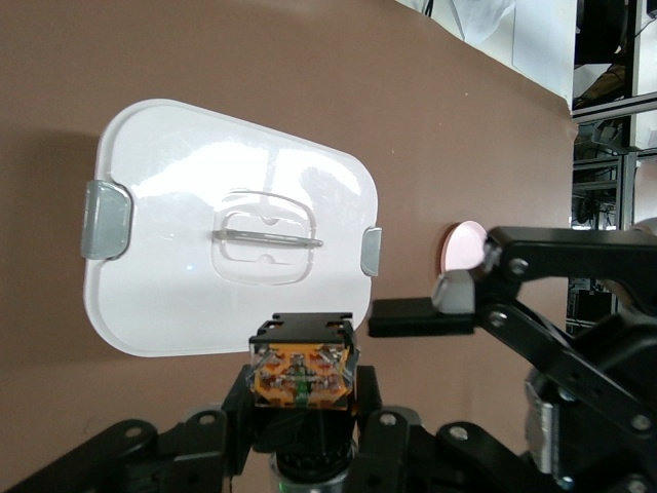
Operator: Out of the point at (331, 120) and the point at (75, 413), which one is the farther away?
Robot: The point at (331, 120).
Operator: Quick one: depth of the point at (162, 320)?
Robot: 36.2 cm.
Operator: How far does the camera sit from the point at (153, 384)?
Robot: 50.7 cm.
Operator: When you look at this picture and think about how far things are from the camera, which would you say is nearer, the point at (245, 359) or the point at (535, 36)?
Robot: The point at (245, 359).
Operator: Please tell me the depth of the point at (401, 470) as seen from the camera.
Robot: 8.9 cm.
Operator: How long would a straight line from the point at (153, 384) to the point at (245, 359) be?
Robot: 12.9 cm.
